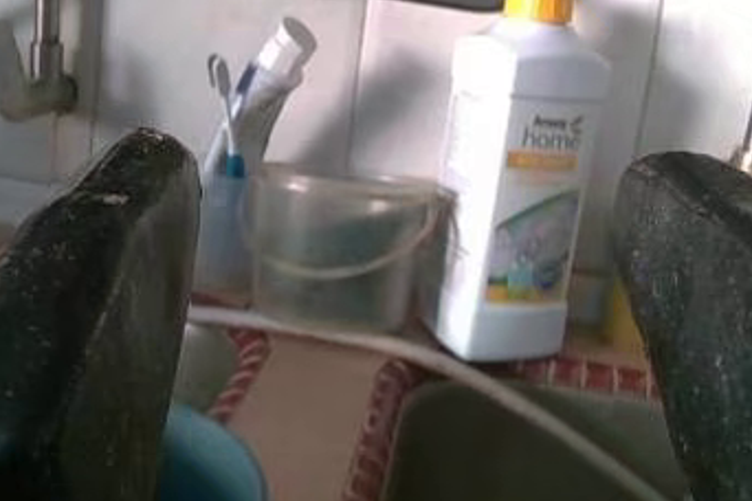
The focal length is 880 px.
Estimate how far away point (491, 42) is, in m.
0.525
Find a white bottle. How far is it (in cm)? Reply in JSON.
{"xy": [531, 82], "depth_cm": 50.2}
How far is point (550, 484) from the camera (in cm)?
52.9
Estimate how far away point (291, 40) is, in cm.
53.4
